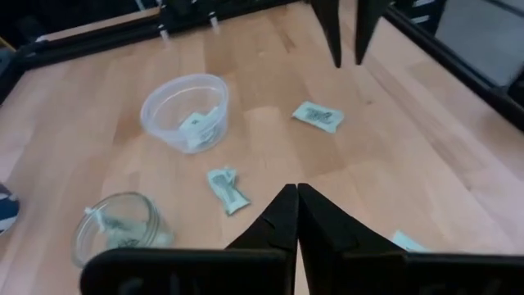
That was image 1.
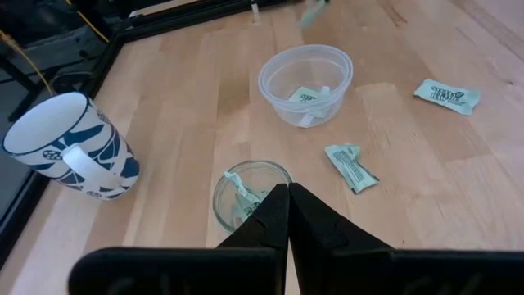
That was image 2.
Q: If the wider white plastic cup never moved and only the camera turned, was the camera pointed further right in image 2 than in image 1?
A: no
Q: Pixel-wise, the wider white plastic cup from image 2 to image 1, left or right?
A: left
